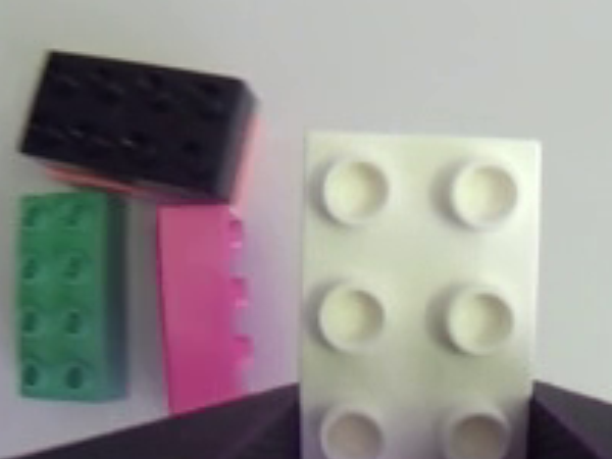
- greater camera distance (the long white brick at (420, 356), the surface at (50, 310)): The surface at (50, 310)
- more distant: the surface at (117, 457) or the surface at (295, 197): The surface at (295, 197)
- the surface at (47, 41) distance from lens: 24.0 cm
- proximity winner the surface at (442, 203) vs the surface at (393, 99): The surface at (442, 203)
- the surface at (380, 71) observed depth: 21.6 cm
